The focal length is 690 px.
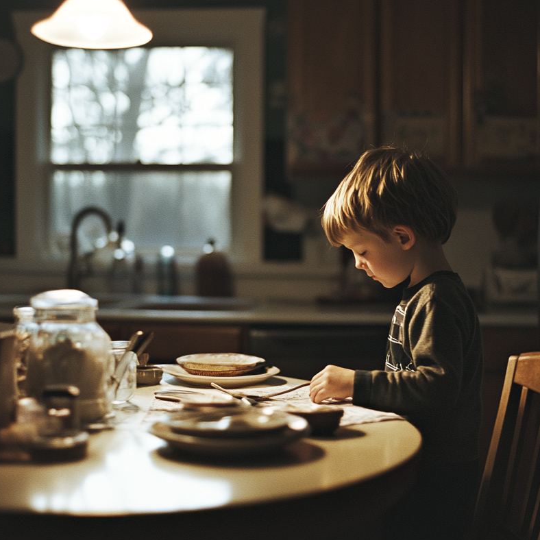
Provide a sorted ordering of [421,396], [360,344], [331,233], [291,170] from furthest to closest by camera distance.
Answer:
[291,170] → [360,344] → [331,233] → [421,396]

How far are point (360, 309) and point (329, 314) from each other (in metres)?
0.25

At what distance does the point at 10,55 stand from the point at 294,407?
2960 millimetres

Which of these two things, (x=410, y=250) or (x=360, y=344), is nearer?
(x=410, y=250)

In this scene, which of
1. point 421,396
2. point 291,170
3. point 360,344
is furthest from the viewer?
point 291,170

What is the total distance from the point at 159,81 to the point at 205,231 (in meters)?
0.78

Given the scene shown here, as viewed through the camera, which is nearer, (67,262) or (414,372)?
(414,372)

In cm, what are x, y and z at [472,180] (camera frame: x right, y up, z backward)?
(94, 42, -315)

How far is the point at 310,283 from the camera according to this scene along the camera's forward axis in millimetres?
3313

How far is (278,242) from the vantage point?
3373 millimetres

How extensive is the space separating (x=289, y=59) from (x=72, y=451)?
7.91 ft

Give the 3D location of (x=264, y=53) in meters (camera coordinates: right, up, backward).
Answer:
(-0.03, 1.05, -3.34)

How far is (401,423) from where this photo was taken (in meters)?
1.08

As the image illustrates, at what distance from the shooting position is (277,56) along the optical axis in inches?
132

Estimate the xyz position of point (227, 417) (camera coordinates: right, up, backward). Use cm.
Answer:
(-6, -21, -97)

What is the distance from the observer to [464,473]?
1165 mm

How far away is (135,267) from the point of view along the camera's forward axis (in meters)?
3.35

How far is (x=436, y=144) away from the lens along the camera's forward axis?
9.49 ft

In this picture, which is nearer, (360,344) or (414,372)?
(414,372)

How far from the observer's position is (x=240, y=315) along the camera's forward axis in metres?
2.64

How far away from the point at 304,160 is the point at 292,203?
369mm

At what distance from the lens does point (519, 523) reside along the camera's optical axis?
1.17 meters

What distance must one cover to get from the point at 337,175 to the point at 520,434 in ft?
6.25
